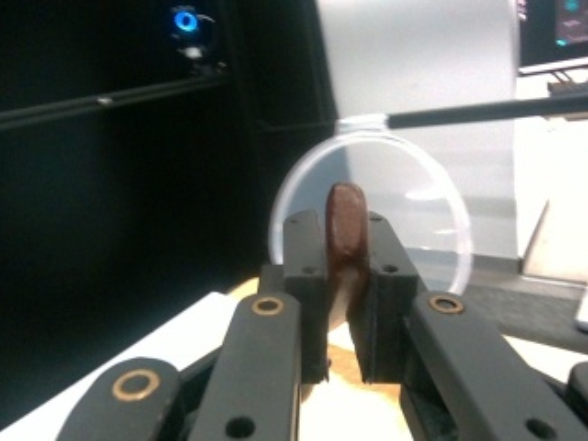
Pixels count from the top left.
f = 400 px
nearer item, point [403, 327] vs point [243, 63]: Point [403, 327]
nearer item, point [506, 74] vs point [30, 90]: Point [30, 90]
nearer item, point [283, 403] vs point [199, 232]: Point [283, 403]
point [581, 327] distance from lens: 1.37 metres
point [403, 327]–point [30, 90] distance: 1.22 metres
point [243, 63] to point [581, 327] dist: 1.51 metres
